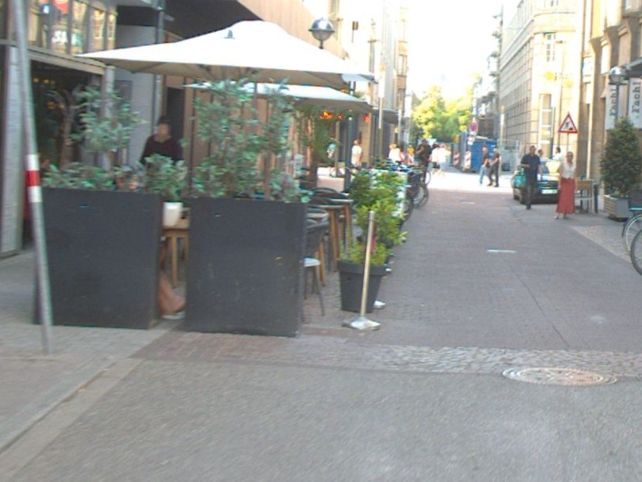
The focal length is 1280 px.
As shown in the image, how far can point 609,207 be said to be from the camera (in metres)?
31.6

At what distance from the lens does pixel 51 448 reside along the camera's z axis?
6.63 metres

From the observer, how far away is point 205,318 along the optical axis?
10086mm

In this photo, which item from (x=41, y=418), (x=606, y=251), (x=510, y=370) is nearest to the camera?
(x=41, y=418)

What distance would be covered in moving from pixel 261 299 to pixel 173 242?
192 cm

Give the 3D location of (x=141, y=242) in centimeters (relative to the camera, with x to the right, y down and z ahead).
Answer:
(-135, 0, 1008)

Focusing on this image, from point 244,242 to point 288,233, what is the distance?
35 cm

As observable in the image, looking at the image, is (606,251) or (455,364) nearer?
(455,364)

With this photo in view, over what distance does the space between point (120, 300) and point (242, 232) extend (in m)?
1.03

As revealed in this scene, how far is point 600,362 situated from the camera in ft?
30.7

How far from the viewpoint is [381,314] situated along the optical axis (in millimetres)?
12139

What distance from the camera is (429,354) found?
970cm

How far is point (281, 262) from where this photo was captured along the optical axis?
10.0m

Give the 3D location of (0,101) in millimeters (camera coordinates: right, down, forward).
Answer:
(-3438, -1453, 14436)

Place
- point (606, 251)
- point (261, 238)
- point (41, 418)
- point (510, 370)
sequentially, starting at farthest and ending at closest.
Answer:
point (606, 251), point (261, 238), point (510, 370), point (41, 418)

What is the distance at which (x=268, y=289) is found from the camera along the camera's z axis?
32.9 feet

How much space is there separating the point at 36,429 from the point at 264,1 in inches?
695

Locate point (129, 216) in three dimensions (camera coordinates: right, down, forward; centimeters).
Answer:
(-144, -18, 1009)

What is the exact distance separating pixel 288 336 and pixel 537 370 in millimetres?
2061

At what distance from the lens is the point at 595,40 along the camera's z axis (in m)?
50.7

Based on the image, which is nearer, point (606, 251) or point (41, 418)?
point (41, 418)

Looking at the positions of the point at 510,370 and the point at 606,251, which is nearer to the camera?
the point at 510,370

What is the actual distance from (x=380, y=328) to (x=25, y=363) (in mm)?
3384
